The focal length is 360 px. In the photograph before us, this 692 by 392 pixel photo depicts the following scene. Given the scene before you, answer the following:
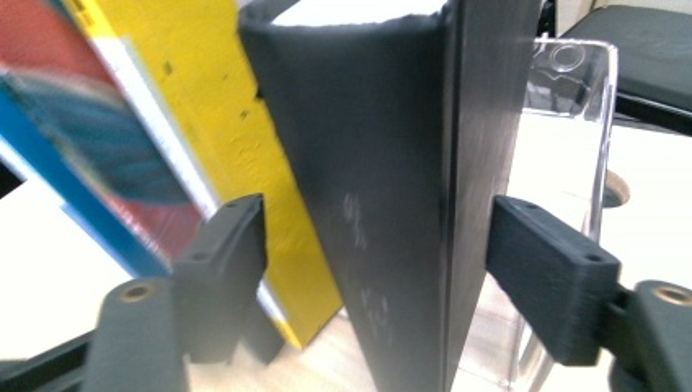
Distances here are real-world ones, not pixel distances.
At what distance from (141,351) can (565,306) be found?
0.249ft

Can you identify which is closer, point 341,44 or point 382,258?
point 341,44

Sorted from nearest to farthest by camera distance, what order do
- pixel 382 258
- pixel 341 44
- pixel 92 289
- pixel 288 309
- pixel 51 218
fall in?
pixel 341 44
pixel 382 258
pixel 288 309
pixel 92 289
pixel 51 218

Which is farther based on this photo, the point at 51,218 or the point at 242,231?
the point at 51,218

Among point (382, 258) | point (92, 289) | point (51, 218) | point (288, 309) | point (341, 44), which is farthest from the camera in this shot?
point (51, 218)

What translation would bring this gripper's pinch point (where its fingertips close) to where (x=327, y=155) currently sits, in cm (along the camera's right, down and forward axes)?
(-1.4, -1.7, -2.1)

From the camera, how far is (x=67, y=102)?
0.111m

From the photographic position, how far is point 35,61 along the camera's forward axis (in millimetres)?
102

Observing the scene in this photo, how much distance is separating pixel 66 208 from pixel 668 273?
0.358 m

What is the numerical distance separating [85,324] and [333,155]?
0.287 m

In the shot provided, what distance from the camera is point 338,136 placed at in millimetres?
85

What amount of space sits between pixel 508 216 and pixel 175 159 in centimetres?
11.5

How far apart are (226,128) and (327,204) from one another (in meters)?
0.053

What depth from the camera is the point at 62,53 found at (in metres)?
0.106

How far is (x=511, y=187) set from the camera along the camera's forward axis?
0.297 m

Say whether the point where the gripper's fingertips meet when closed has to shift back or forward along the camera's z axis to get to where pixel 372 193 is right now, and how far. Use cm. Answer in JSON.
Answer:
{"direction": "back", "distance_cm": 2.1}

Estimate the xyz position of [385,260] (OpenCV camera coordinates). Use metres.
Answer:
(0.012, 0.020, 0.108)

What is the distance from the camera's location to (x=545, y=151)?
319mm

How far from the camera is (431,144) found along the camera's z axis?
0.074 meters

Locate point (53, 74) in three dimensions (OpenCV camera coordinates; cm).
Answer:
(-8.8, -3.6, 10.6)

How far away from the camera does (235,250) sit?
0.076 meters

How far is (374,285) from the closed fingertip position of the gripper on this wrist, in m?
0.025

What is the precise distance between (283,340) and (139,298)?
0.188 m

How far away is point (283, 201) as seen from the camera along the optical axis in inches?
6.50

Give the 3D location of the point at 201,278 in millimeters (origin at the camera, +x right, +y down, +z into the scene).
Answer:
(-27, 16, 67)

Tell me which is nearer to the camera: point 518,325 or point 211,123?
point 211,123

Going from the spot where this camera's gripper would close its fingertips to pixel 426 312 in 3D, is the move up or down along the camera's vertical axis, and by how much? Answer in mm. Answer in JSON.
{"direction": "down", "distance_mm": 31}
